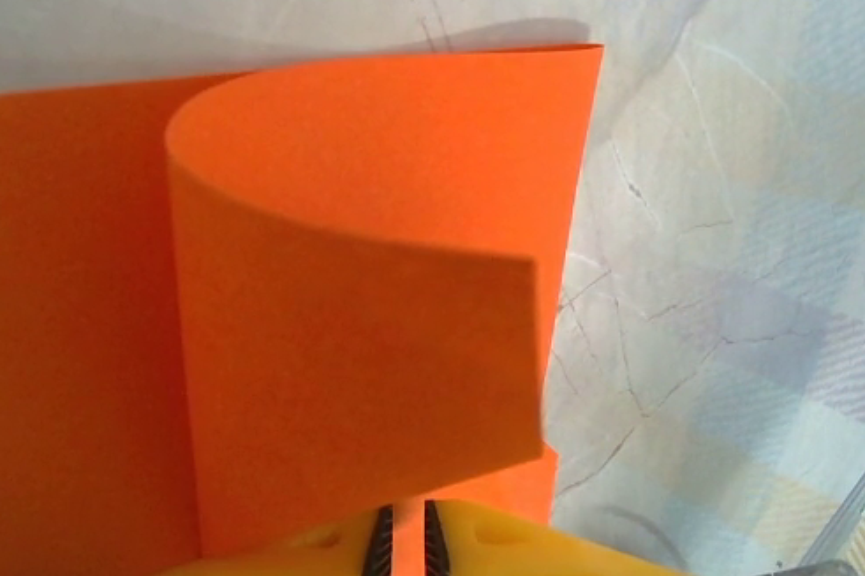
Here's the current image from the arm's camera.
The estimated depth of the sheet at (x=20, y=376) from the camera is 5.2 centimetres.
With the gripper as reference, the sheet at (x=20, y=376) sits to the left.
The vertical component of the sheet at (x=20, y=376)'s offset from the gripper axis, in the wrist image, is 4.2 centimetres up.
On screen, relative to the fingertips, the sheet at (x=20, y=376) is higher.
